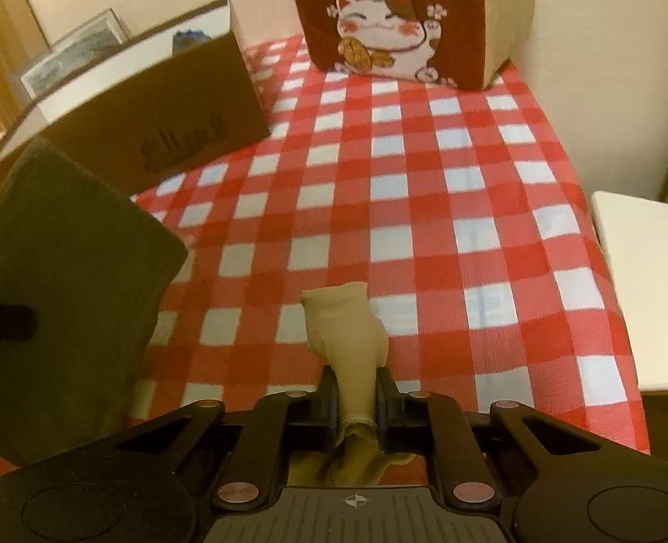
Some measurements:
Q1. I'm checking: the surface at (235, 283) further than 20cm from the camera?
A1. Yes

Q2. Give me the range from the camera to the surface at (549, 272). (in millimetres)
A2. Depth: 212mm.

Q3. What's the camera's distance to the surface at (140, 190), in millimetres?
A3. Close to 381mm.

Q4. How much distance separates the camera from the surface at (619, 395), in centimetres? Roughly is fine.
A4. Approximately 16cm.

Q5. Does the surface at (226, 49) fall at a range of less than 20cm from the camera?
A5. No

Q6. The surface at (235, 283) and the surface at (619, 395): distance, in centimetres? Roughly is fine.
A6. I get 25cm.

